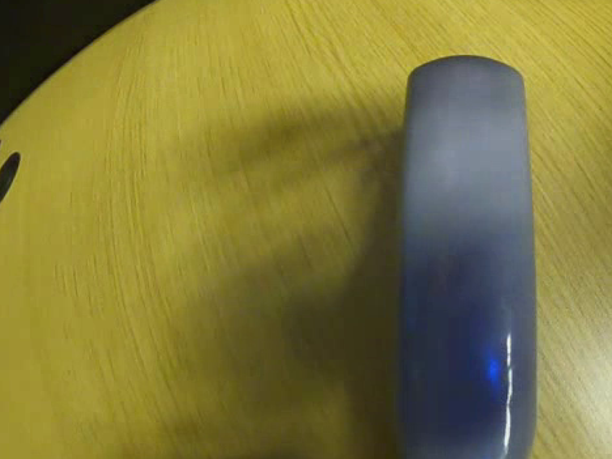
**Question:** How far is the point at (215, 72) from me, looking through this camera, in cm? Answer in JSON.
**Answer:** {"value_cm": 23.6}

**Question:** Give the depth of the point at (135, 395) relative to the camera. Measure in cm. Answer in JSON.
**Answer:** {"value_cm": 18.9}

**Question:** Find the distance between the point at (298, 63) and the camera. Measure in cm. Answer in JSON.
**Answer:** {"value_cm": 21.1}

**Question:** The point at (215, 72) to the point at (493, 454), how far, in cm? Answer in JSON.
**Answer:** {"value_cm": 25.3}

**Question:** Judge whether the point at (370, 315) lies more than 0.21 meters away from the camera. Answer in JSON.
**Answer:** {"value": false}

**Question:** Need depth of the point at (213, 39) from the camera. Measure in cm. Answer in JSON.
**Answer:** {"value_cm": 25.2}

